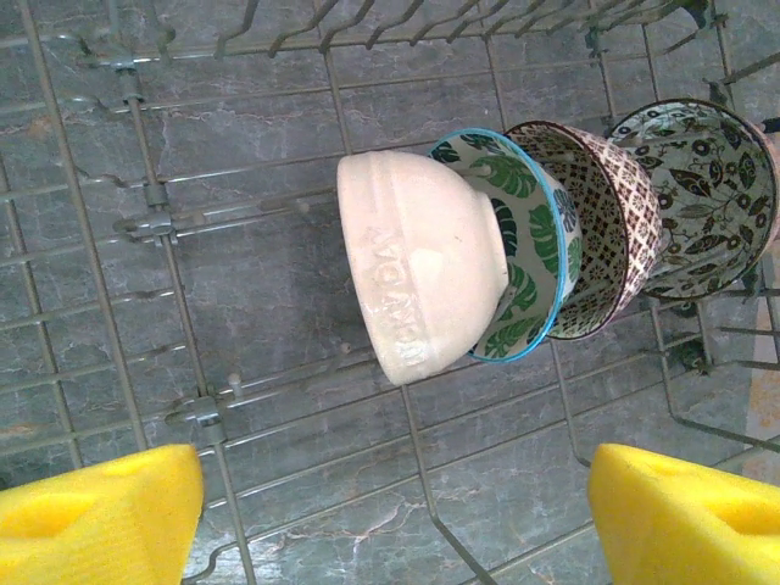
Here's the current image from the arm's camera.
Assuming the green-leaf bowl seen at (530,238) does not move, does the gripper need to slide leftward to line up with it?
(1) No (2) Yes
1
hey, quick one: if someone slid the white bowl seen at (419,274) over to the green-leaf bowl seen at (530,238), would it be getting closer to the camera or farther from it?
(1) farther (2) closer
1
